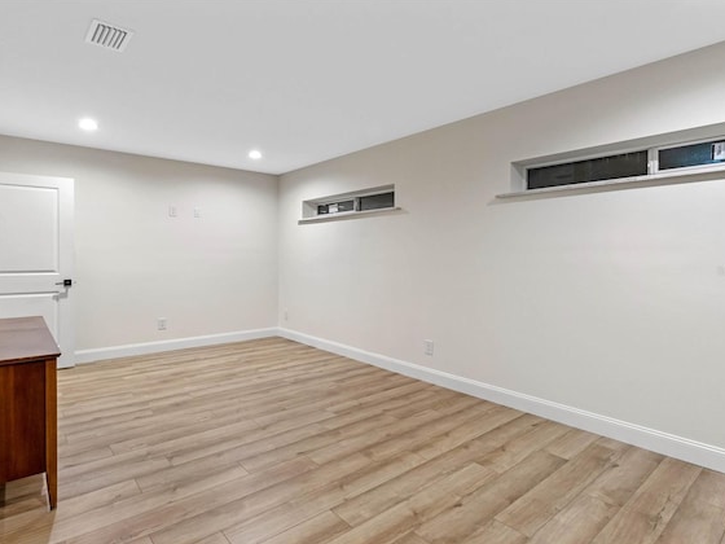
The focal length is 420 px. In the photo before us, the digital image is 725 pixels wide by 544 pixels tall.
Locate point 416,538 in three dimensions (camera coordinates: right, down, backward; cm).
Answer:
(22, 111, -175)

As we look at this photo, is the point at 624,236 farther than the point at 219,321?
No

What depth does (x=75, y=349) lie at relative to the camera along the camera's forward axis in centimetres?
438

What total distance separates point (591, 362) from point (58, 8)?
3.68 meters

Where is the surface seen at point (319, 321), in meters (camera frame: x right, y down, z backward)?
(-0.56, 0.64, -5.31)

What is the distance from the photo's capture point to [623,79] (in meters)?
2.72

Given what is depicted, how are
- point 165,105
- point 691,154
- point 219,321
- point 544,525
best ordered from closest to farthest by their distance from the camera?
point 544,525, point 691,154, point 165,105, point 219,321

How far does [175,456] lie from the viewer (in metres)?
2.39

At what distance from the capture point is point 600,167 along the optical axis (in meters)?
2.99

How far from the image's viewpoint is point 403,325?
4.20 meters

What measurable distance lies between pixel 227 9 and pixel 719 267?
2956 mm

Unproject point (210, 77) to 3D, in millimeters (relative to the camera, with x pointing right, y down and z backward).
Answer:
(-1014, -1296, -2744)

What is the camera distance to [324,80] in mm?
2833

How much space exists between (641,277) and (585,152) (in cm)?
93

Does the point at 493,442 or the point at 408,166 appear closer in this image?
the point at 493,442

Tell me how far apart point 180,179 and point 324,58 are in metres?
3.25

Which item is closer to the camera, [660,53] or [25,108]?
[660,53]

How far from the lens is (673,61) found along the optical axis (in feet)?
8.30

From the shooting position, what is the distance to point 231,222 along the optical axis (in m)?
5.52

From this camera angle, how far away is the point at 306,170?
5.45m

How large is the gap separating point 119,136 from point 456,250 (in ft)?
11.2

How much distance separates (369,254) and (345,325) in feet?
3.07

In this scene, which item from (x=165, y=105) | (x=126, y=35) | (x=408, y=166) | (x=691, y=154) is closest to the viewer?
(x=126, y=35)
